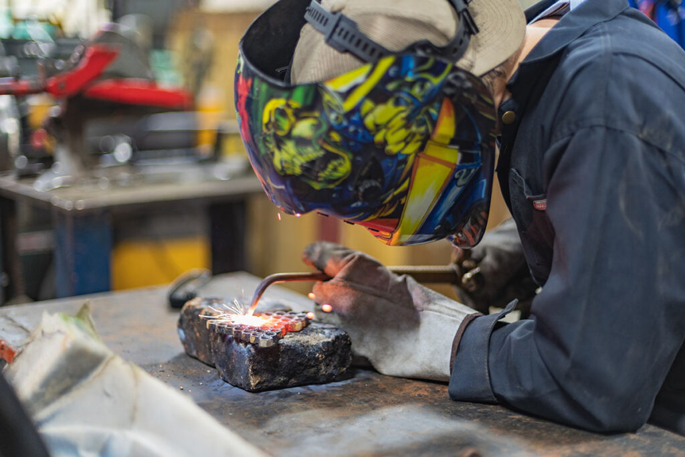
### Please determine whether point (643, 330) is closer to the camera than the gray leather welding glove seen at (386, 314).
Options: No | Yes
Yes

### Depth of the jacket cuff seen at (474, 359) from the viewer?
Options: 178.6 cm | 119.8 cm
119.8 cm

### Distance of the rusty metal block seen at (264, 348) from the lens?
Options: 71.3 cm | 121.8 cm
121.8 cm

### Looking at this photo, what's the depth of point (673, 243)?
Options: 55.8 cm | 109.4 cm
109.4 cm

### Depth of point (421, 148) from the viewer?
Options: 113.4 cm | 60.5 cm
113.4 cm

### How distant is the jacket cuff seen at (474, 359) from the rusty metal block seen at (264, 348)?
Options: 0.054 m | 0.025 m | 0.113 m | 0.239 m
0.239 m

